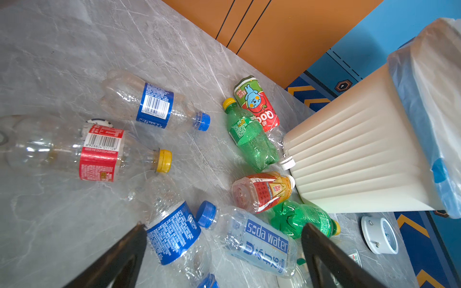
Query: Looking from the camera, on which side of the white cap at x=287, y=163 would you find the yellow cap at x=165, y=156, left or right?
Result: left
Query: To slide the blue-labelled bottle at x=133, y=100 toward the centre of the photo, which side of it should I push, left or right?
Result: left
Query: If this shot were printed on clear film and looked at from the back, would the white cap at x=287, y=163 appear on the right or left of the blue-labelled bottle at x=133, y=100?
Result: left
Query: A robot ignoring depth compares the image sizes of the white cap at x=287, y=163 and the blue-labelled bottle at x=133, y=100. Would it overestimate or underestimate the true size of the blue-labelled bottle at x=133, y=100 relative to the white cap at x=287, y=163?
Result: overestimate
